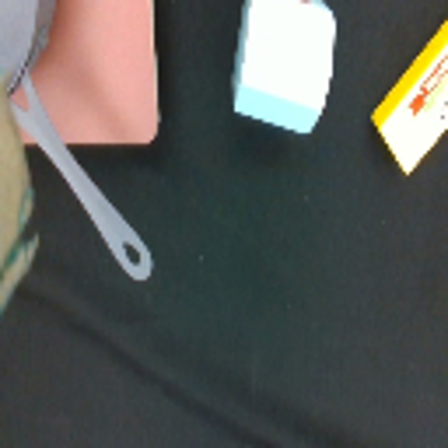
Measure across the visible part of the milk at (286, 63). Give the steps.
Real span ≈ 5.4 cm
Opposite edges: (235, 59), (329, 68)
Span in the image = √((329 − 235)² + (68 − 59)²) = 94 px
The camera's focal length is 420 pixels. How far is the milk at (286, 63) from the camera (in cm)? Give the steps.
Depth = focal length × real span / span in the image = 420 × 5.4 / 94 = 24.1 cm
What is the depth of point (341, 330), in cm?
37.2
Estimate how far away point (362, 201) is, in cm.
33.8
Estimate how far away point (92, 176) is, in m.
0.326
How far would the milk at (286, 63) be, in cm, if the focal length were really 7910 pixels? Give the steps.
Depth = focal length × real span / span in the image = 7910 × 5.4 / 94 = 454.4 cm
